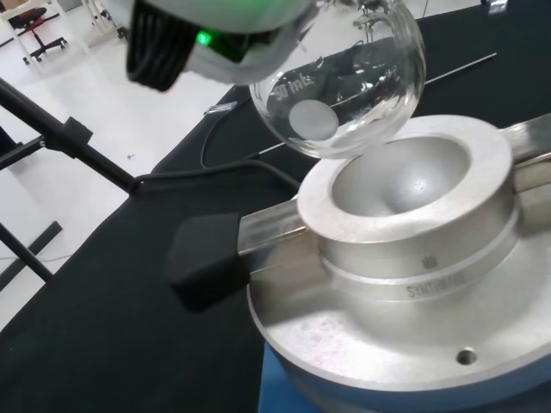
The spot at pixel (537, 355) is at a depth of 14.5 centimetres.
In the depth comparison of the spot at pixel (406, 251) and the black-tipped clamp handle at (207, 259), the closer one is the spot at pixel (406, 251).
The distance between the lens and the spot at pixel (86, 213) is 237.0 centimetres.
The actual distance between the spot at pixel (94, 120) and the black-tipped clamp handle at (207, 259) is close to 355.0 centimetres.
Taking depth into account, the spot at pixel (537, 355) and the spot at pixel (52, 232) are 241.8 centimetres apart.
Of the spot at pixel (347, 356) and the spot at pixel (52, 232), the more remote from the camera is the spot at pixel (52, 232).
